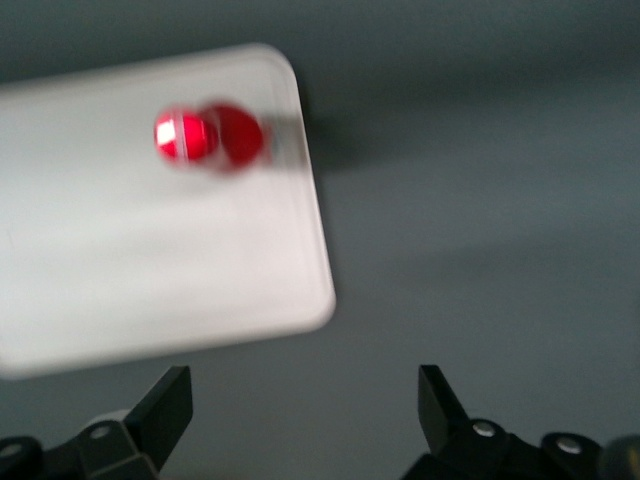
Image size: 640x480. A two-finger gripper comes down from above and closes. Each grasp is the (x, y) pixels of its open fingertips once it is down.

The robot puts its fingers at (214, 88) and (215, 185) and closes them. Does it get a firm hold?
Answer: Yes

